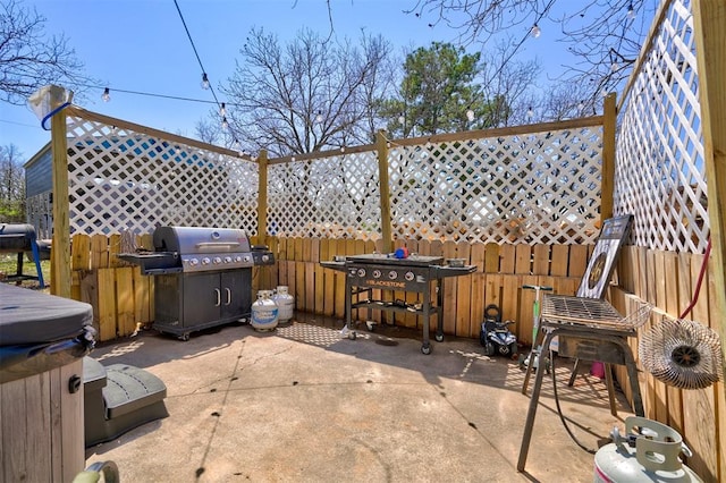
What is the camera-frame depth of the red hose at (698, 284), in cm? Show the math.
Edge pixels: (710, 239), (680, 319)
Physical span across the view ≈ 33.3 cm
Span in the image = √((710 - 680)² + (319 - 239)²) = 85 px
Focal length ≈ 340 px
Depth = focal length × physical span / span in the image = 340 × 33.3 / 85 = 133.2 cm
